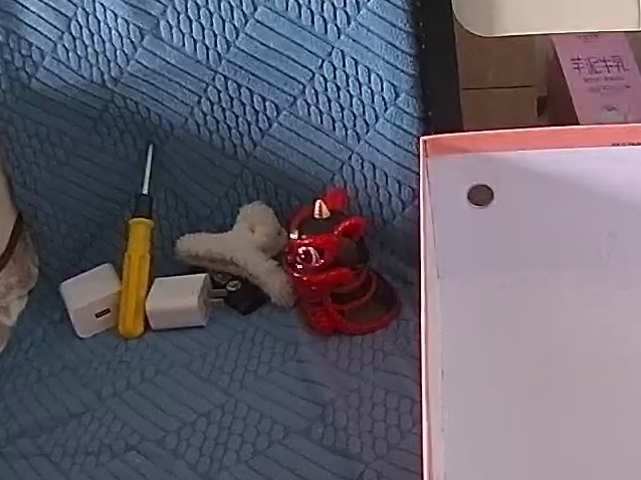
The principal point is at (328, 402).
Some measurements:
Operator: Determine the 3D coordinates of the glossy red-and-black figurine in the camera frame, defined as x forward, y left, z up, and express them in cm.
Robot: [46.9, 0.6, 2.7]
